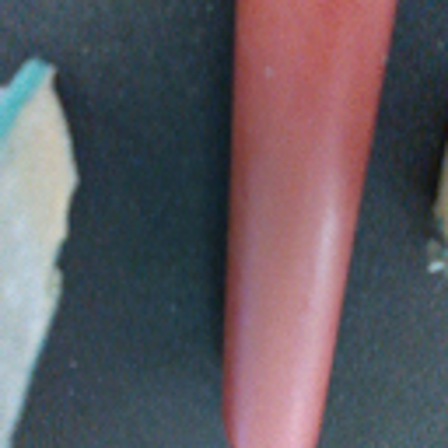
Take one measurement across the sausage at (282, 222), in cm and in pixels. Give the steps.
Actual size ≈ 2.2 cm
Endpoints: (228, 221), (354, 225)
Apparent size = sqrt((354 - 228)^2 + (225 - 221)^2) = 126 px
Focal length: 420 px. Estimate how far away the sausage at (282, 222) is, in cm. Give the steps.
Depth = focal length * actual size / apparent size = 420 * 2.2 / 126 = 7.3 cm
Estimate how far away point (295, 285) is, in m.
0.076
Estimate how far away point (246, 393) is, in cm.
9.1
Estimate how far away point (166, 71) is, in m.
0.080
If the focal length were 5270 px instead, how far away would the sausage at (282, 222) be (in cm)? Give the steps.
Depth = focal length * actual size / apparent size = 5270 * 2.2 / 126 = 92.0 cm
